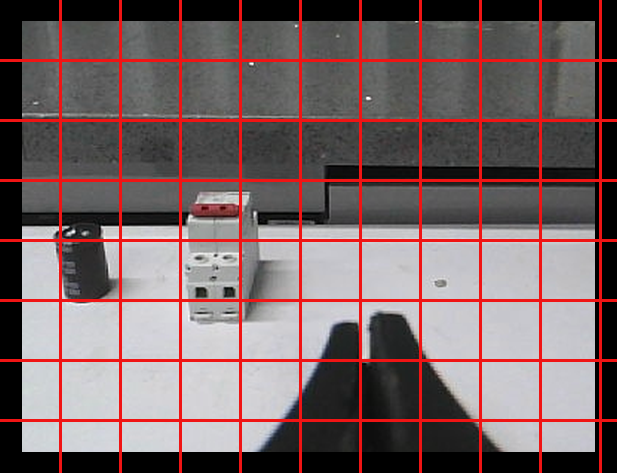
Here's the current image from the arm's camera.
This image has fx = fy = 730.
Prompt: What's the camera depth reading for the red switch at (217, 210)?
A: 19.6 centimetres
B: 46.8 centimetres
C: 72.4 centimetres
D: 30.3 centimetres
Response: B

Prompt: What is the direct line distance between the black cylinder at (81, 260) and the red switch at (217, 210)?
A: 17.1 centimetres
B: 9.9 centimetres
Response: B

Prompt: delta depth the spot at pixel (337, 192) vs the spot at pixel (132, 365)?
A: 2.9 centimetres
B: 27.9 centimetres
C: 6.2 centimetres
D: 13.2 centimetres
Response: D

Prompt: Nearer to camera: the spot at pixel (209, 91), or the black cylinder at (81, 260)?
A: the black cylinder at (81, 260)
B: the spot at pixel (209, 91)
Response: A

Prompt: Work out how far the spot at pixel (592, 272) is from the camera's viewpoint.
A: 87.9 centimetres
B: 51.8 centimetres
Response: B

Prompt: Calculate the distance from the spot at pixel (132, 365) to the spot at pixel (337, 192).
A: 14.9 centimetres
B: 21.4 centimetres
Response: B

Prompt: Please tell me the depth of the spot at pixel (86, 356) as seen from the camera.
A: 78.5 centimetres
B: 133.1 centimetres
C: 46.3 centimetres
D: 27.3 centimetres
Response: C

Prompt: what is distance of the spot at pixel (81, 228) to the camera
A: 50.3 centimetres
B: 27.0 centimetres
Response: A

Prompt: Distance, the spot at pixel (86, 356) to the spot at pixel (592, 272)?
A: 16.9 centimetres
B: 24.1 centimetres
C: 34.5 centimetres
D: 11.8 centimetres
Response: C

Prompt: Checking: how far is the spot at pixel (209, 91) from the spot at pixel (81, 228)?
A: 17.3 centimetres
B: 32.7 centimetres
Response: A

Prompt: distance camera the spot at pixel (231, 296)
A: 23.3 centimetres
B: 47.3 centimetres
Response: B

